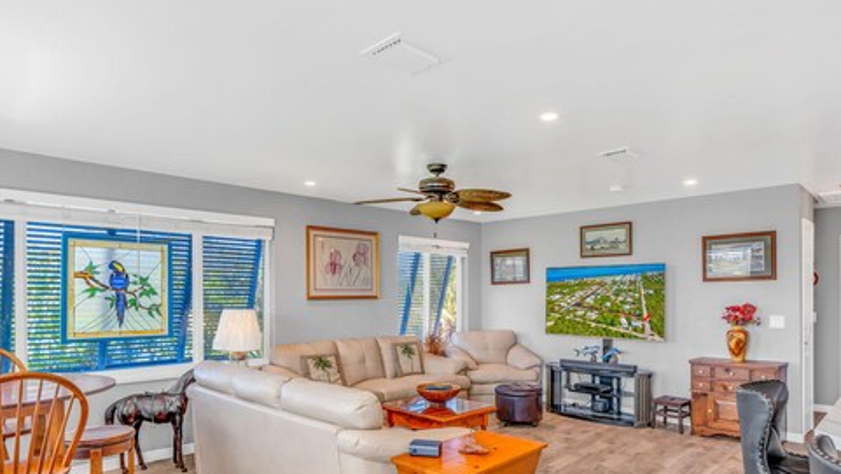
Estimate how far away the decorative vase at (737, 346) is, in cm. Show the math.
Edge pixels: (737, 325), (737, 362)
Real span ≈ 35.6 cm
Span in pixels = 362 - 325 = 37 px
Focal length ≈ 550 px
Depth = focal length · real span / span in pixels = 550 · 35.6 / 37 = 529.2 cm
